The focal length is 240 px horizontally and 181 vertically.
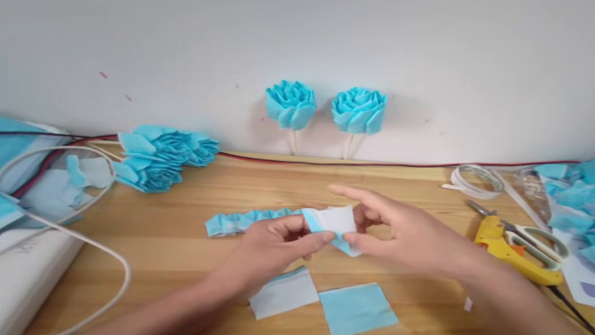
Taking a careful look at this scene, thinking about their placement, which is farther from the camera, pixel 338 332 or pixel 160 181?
pixel 160 181

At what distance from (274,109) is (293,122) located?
0.096 ft

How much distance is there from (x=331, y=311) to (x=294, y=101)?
1.046ft

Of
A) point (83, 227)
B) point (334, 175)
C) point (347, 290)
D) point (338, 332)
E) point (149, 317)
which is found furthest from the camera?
point (334, 175)

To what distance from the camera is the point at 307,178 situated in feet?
1.337

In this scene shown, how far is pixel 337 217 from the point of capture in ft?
0.706

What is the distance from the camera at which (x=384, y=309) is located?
0.740 feet

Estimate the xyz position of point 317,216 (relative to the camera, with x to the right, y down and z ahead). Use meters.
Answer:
(0.019, 0.060, 0.219)

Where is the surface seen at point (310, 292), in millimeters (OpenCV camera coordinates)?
(14, 186, 242)

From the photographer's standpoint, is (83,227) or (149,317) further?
(83,227)

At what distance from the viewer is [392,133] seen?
453 mm

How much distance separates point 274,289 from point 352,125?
272 mm

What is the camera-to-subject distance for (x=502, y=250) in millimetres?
280

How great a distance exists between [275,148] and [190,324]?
13.36 inches

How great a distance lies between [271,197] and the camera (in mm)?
373

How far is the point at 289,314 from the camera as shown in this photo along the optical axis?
22.4 cm

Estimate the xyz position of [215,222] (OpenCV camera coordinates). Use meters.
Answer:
(-0.105, 0.094, 0.312)

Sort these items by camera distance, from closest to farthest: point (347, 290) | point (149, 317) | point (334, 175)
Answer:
point (149, 317) → point (347, 290) → point (334, 175)

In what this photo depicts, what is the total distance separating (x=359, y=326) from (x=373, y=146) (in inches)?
14.47

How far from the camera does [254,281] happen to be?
18.3 centimetres

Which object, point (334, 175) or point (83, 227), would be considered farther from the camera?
point (334, 175)

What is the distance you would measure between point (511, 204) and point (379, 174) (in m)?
0.243

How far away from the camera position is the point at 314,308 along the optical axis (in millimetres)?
229
